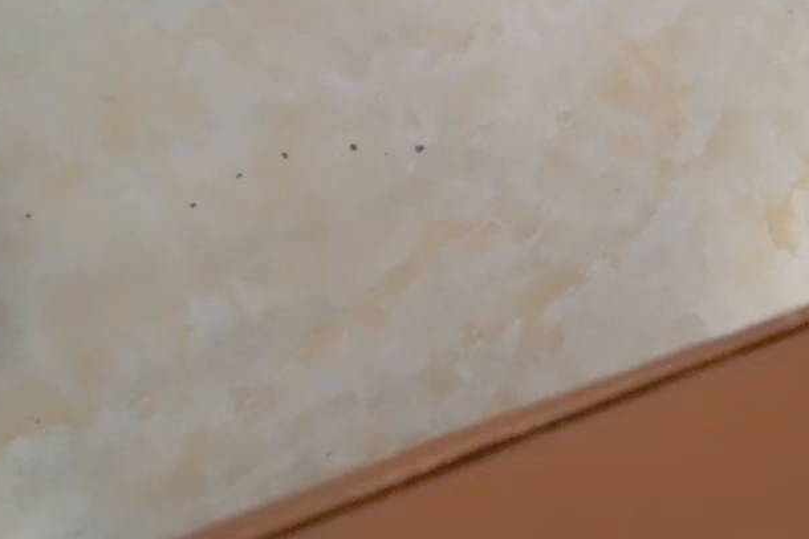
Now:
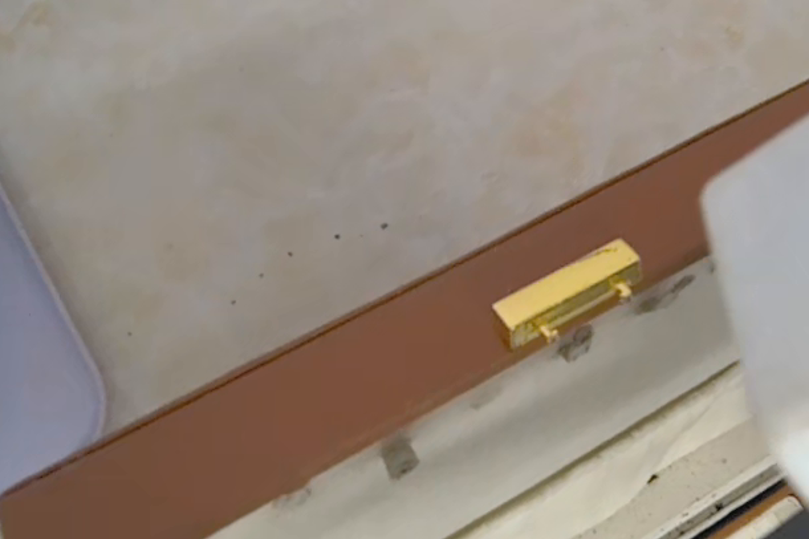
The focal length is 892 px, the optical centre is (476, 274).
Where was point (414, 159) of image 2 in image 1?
[470, 68]
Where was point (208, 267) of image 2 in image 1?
[165, 145]
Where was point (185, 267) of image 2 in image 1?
[129, 136]
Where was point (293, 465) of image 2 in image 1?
moved
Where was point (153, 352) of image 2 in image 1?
[61, 250]
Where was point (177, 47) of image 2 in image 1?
out of view
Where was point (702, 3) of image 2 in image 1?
out of view
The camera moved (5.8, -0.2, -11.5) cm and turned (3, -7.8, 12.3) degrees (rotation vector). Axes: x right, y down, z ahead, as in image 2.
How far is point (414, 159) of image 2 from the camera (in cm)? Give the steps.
In image 1: (470, 68)
Lens distortion: small, but non-square pixels can throw off triangulation
Depth ≈ 43.4 cm
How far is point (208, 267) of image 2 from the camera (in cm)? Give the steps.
In image 1: (165, 145)
Lens distortion: small
Without the rotation = (165, 145) rotated by (-3, 7.8, -12.3) degrees = (282, 250)
Disparity in x = 282 − 208 = 74 px
Pixels from centre = 282 − 476 = -194 px
Depth = (focal length × move right − pixels from centre × move ahead) ÷ disparity = (892 × 5.8 − (-194) × (-11.5)) ÷ 74 = (5173.6 − 2231) ÷ 74 = 2942.6 ÷ 74 = 39.8 cm
